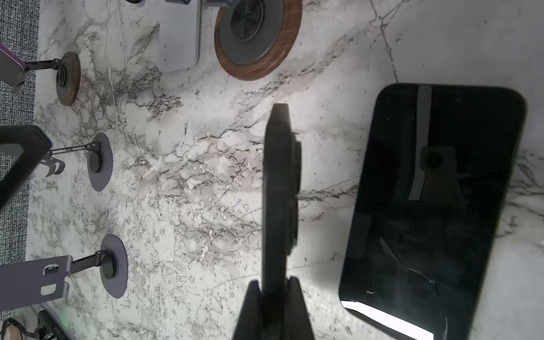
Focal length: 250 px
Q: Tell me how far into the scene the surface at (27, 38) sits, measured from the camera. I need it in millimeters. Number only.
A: 581
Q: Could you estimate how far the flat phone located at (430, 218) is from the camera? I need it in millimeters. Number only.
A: 147
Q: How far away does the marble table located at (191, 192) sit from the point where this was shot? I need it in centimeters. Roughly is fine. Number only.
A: 27
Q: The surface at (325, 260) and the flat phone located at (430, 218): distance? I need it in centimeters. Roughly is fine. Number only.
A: 8
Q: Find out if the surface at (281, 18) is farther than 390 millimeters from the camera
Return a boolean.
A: false
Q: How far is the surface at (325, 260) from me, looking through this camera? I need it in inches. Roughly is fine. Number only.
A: 7
